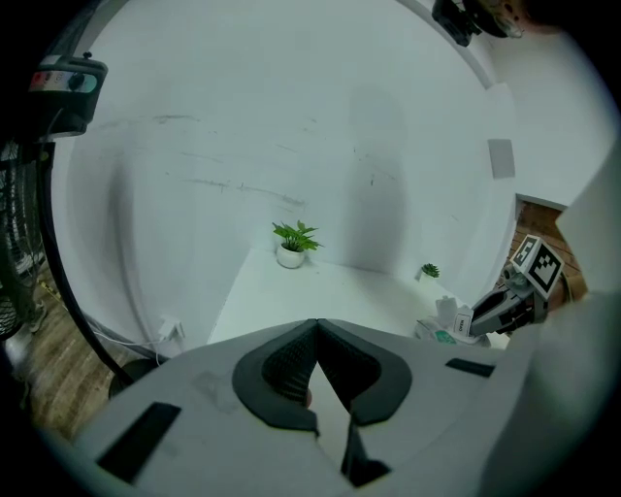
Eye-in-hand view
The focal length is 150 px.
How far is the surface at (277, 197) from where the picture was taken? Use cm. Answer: 32.2
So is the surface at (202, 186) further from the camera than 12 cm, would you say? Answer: yes
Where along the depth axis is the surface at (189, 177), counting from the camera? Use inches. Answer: 10.1
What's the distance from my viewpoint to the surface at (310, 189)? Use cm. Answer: 33.2
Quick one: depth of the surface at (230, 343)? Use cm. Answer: 6.9
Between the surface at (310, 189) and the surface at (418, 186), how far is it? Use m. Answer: 0.351
